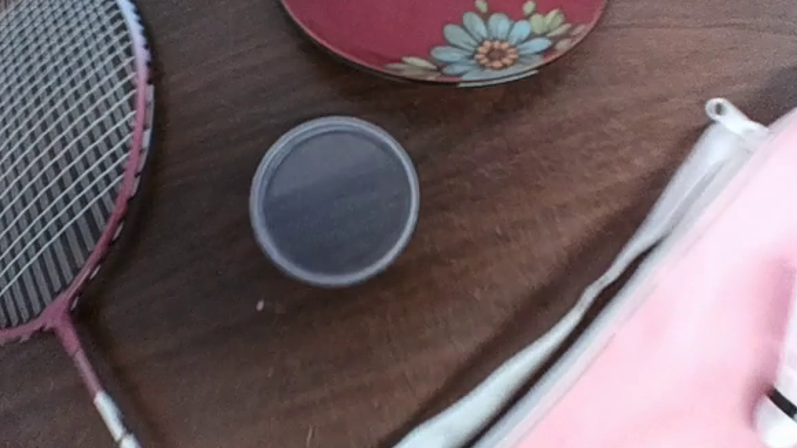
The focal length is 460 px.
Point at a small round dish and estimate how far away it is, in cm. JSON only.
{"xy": [334, 190], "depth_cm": 18.4}
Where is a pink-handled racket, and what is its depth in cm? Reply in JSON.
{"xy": [54, 55], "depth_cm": 18.6}
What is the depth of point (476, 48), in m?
0.18
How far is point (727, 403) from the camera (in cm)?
17.1
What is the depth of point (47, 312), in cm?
16.8
